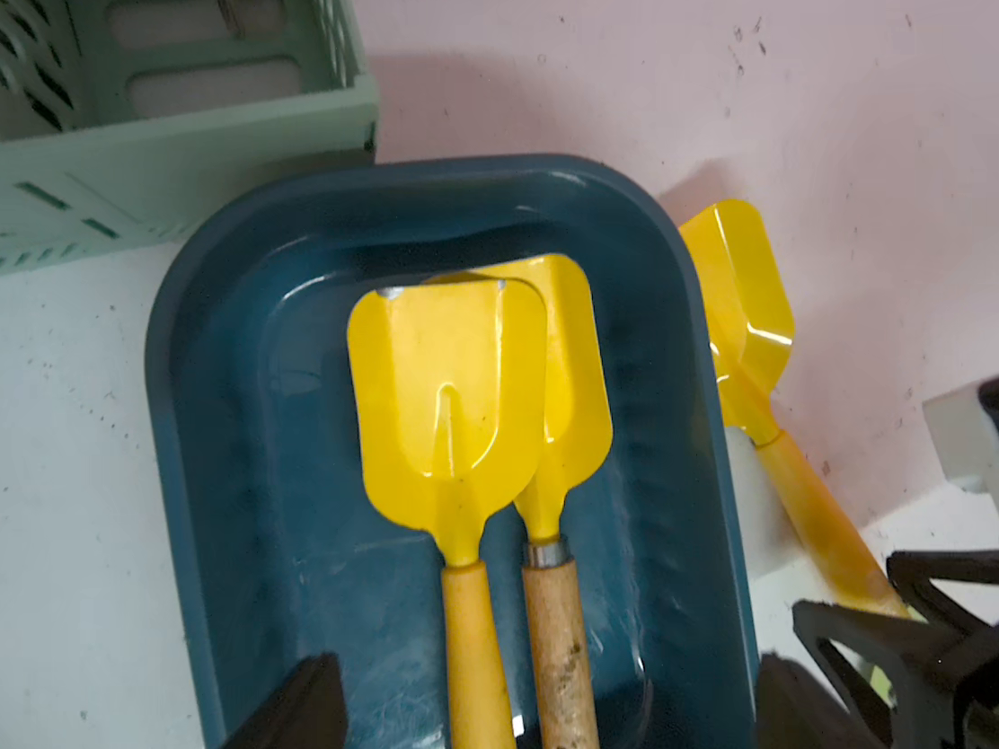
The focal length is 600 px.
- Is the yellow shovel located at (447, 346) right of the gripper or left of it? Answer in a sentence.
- The side of the gripper that the yellow shovel located at (447, 346) is on is the left.
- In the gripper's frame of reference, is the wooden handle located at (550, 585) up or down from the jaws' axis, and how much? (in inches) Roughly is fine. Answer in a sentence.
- The TCP, moving up or down in the gripper's own frame to center on the wooden handle located at (550, 585), needs to go 3 inches down.
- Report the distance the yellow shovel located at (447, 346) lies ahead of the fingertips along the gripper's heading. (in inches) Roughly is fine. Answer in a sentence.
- Projected onto the approach axis, the distance from the fingertips to the yellow shovel located at (447, 346) comes to 5 inches.
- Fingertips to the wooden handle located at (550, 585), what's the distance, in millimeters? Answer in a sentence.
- From the fingertips, the distance to the wooden handle located at (550, 585) comes to 135 millimeters.
